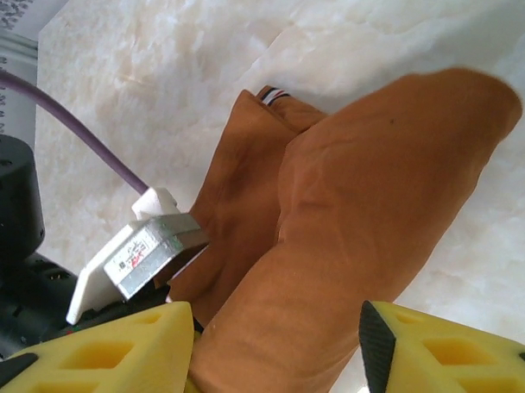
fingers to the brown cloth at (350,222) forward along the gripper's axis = 7 cm.
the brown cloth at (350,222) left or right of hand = Right.
